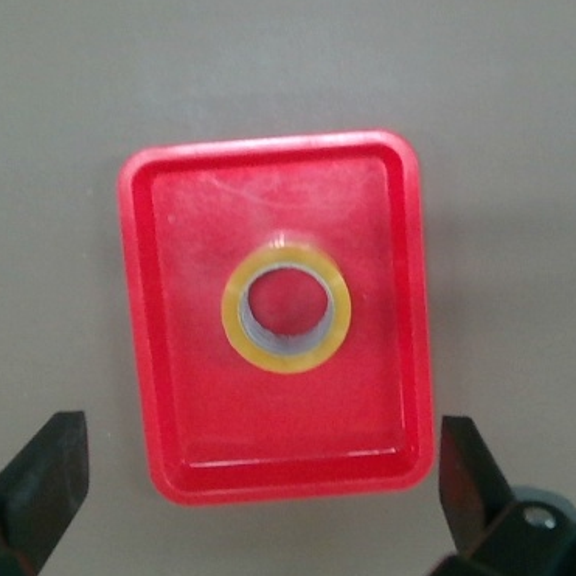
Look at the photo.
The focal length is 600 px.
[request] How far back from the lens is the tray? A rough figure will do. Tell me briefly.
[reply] Estimated at 23 inches.
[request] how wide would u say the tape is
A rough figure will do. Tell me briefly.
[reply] Maybe 4 inches.
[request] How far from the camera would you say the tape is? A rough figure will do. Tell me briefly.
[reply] 21 inches from the camera.
